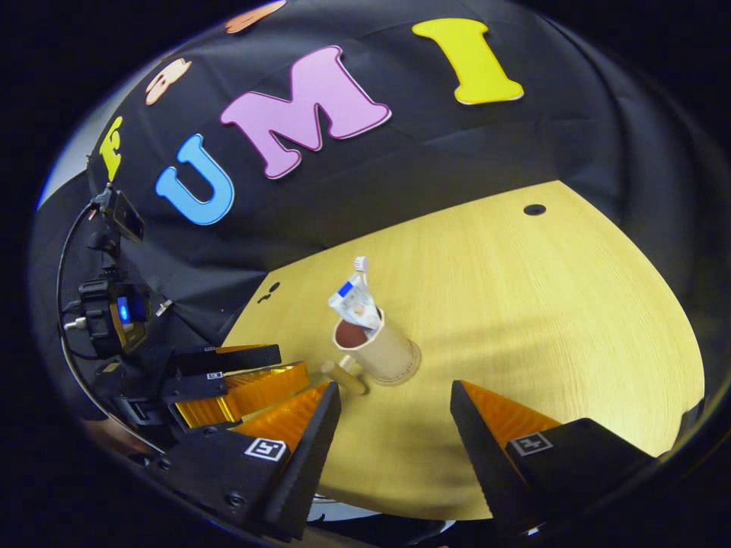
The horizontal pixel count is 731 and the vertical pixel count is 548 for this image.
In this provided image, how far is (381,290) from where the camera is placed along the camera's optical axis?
519 mm

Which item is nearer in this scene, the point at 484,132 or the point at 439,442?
the point at 439,442

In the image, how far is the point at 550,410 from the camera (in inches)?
6.66

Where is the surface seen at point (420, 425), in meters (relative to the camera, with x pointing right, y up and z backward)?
(0.066, -0.219, -0.250)

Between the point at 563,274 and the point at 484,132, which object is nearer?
the point at 563,274

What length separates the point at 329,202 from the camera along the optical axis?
2.147 ft

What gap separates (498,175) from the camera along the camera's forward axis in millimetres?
508

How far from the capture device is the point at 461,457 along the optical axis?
0.608ft

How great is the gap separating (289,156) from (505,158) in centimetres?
54.2

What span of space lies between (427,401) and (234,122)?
79.2 cm

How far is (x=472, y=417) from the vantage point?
0.314 ft

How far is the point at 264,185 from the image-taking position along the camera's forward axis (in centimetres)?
61.2

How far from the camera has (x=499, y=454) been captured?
59 millimetres

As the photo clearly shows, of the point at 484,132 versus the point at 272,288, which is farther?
the point at 272,288

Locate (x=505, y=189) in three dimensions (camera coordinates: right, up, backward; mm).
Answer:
(365, 260, -537)

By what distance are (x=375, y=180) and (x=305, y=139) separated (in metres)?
0.22

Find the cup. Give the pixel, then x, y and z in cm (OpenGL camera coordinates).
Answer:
(379, 352), at (1.6, -11.0, -28.9)

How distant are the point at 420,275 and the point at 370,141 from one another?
1.233ft
